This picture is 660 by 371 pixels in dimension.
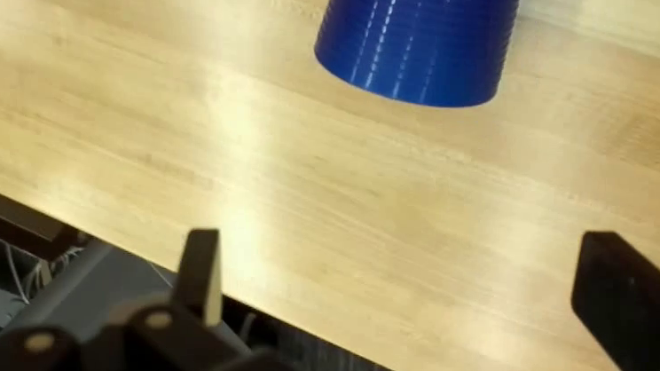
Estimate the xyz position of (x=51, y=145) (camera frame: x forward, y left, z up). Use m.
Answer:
(0.451, 0.199, 0.029)

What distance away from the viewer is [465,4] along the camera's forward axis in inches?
9.38

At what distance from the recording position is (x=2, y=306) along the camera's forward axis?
2124 mm

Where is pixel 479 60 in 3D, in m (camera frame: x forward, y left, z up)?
(0.252, -0.056, 0.047)

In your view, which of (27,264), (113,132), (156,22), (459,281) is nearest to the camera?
(156,22)

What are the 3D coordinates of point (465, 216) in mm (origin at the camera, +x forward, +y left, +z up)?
(372, -75, -17)

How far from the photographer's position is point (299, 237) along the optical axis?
42.0 centimetres

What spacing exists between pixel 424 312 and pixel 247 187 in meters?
0.138

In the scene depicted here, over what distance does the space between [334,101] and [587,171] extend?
5.27 inches

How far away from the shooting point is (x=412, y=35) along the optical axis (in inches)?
9.59

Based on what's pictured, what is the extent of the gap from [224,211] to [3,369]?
33.6 cm

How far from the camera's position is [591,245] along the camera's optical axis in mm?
158

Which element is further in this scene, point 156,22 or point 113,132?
point 113,132

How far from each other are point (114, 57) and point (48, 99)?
7.2 centimetres

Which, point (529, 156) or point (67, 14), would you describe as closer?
point (529, 156)

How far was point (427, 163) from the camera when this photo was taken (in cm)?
36.2

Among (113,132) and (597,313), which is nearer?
(597,313)

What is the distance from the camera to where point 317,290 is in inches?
17.26

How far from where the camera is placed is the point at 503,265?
381 mm

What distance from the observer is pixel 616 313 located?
5.76 inches

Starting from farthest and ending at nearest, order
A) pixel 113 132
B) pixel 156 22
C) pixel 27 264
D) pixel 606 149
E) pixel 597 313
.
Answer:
1. pixel 27 264
2. pixel 113 132
3. pixel 156 22
4. pixel 606 149
5. pixel 597 313

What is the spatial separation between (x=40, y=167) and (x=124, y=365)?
40.4 cm

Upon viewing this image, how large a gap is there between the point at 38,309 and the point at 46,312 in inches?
0.64
